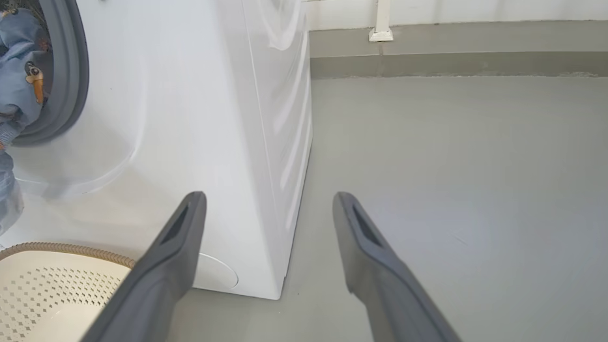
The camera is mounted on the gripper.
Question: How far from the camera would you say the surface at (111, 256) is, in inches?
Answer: 15.2

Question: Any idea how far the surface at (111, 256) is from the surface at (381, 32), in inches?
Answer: 36.6

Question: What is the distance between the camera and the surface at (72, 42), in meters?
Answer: 0.231

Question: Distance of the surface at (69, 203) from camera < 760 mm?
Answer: Yes.

